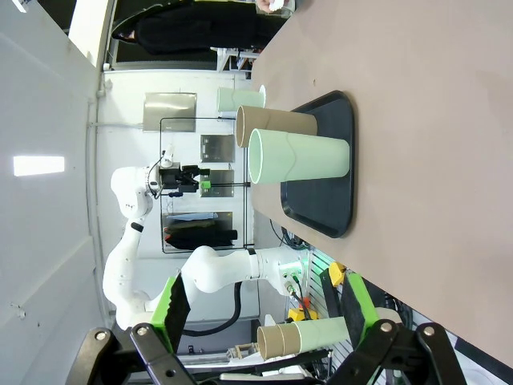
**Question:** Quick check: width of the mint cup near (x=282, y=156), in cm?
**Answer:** 7.2cm wide.

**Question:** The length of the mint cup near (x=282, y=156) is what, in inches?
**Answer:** Roughly 6.7in at its longest.

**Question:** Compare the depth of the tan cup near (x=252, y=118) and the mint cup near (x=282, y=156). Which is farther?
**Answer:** My answer is the tan cup.

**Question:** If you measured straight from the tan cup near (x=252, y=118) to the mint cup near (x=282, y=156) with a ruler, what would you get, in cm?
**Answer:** Close to 15.4cm.

